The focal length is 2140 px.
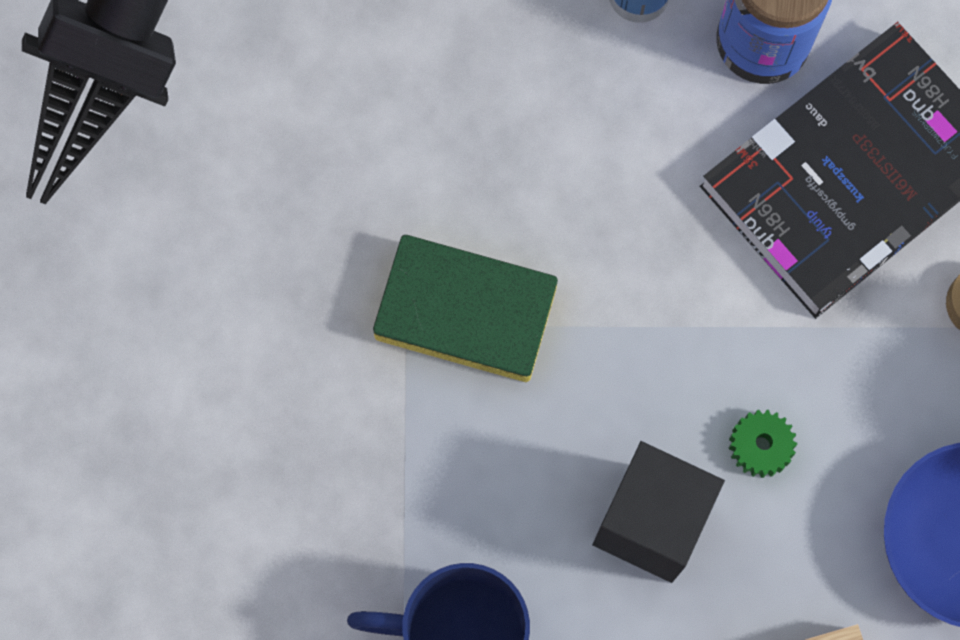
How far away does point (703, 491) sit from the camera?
133.5 cm

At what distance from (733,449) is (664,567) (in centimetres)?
10.9

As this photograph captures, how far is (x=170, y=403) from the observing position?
1438 millimetres

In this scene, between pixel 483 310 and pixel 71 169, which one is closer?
pixel 71 169

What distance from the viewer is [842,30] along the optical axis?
59.24 inches

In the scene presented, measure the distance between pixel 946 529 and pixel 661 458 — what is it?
0.218 metres

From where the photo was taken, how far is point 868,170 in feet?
4.774

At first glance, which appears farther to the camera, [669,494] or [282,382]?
[282,382]

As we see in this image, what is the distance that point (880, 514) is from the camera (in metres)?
1.424

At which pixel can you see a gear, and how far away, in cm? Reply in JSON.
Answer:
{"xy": [772, 434], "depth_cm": 142.0}

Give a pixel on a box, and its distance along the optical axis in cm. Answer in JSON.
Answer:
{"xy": [658, 512], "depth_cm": 133.1}

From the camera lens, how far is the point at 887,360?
4.754 feet

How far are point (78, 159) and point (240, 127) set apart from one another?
0.205 meters

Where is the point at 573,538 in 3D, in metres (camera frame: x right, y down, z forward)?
(0.062, 0.145, 1.419)

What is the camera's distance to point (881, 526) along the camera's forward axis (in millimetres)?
1422

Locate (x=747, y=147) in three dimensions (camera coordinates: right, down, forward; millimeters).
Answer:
(183, -118, 1458)

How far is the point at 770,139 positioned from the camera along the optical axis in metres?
1.460

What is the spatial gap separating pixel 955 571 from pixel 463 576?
0.326 meters

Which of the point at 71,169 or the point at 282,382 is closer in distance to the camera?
the point at 71,169
